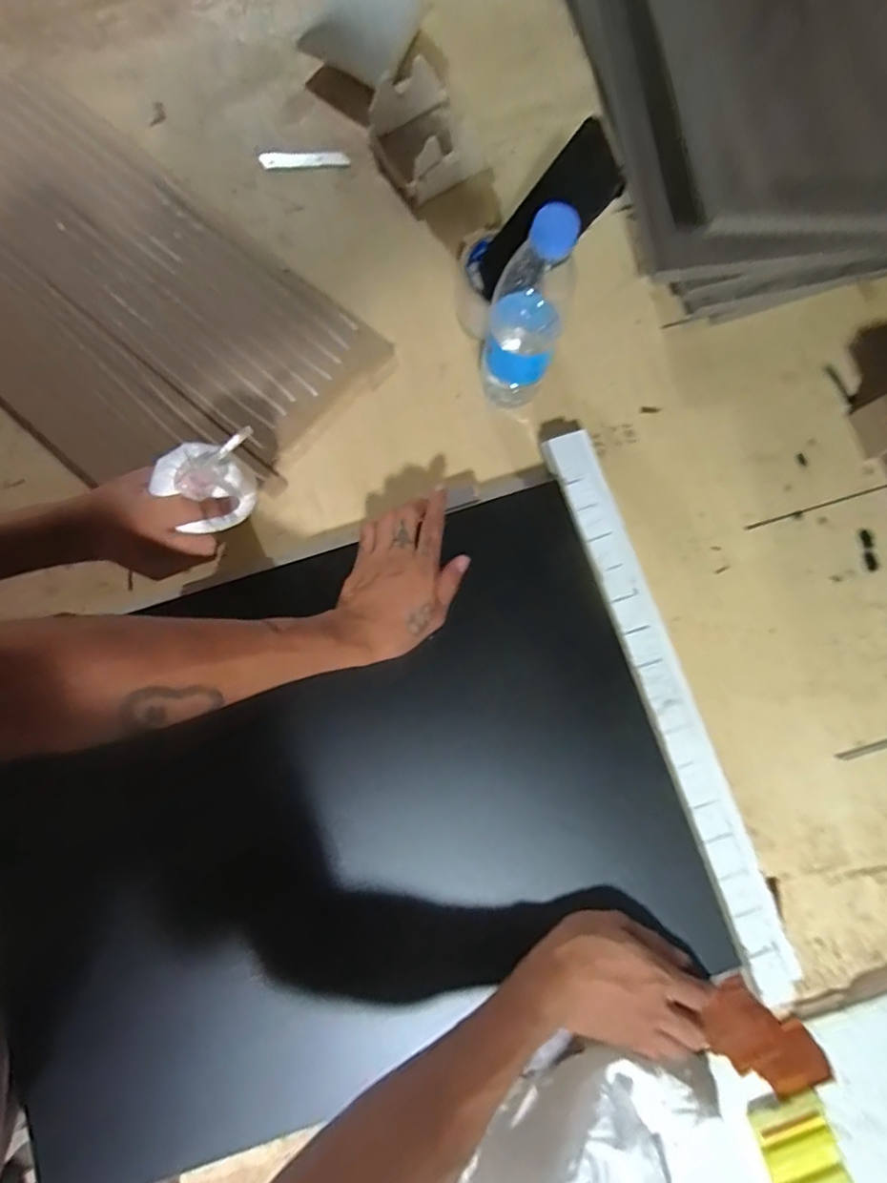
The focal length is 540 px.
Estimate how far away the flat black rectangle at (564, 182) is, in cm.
50.1
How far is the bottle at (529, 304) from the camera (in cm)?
47.9
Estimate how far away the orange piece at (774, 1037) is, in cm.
46.8
